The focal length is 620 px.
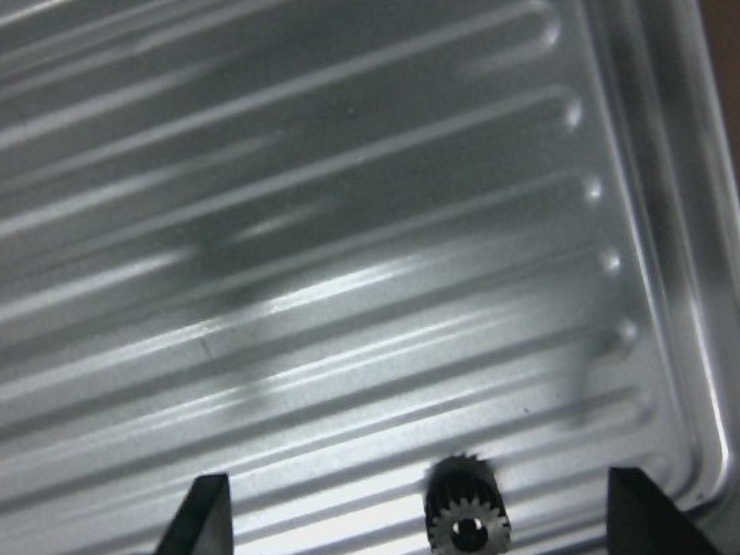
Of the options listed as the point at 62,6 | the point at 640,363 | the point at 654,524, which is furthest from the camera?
the point at 640,363

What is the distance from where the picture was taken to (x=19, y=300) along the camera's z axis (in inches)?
6.36

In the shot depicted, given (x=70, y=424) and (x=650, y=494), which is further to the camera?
(x=70, y=424)

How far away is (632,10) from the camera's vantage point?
5.68 inches

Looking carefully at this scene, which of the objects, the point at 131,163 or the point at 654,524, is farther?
the point at 131,163

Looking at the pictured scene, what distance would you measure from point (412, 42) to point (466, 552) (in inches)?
5.13

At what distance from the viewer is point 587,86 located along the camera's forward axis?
149mm

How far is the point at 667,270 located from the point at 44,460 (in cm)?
17.5

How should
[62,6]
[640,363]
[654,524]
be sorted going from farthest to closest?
[640,363] → [62,6] → [654,524]

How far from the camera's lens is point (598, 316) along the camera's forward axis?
6.39 inches

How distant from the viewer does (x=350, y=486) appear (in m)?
0.174

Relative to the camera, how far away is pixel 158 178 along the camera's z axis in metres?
0.154

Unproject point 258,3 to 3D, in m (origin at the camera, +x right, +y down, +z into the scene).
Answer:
(-0.026, -0.065, 0.144)

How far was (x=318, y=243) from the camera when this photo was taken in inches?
6.22

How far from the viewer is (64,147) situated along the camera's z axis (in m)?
0.153

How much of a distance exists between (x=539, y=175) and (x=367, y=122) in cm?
4.5

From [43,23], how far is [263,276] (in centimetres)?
8.0

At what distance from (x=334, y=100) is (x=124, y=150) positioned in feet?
0.175

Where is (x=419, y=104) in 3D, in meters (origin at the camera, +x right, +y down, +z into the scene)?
(0.012, -0.042, 0.150)

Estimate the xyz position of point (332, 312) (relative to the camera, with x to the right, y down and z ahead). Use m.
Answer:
(-0.010, 0.009, 0.162)

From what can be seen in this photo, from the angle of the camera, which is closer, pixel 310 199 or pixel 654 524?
pixel 654 524

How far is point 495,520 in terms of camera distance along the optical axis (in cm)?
16.2

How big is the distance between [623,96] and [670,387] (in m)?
0.078
